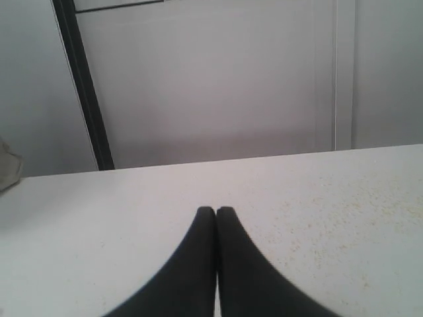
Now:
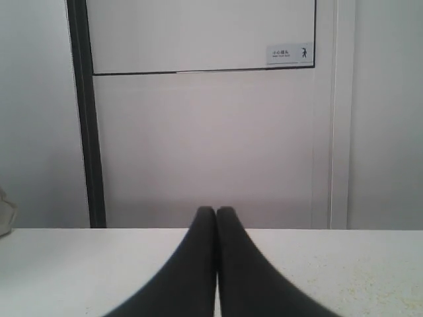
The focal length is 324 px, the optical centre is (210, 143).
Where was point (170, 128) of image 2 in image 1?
[165, 65]
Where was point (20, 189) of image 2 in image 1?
[23, 140]
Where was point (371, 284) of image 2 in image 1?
[376, 198]
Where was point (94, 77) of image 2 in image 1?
[77, 15]
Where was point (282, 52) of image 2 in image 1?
out of view
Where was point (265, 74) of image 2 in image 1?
out of view
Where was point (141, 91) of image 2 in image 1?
[129, 26]
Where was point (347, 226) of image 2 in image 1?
[352, 149]
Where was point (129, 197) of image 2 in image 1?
[133, 140]
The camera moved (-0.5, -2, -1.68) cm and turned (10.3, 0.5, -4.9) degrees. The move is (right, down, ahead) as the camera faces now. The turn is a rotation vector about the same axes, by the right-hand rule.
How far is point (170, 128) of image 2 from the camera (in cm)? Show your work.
Same point in image 1: (165, 65)
Lens distortion: small
Without the rotation = (165, 65) rotated by (-10.3, -0.5, 4.9) degrees = (168, 121)
Shift in y = 121 - 128 = -7 px, too small to triangulate
Estimated depth: about 100.1 cm
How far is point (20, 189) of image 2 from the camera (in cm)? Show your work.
Same point in image 1: (23, 140)
Lens distortion: small
Without the rotation = (23, 140) rotated by (-10.3, -0.5, 4.9) degrees = (16, 182)
Shift in y = 182 - 189 = -7 px, too small to triangulate
Estimated depth: about 101.9 cm
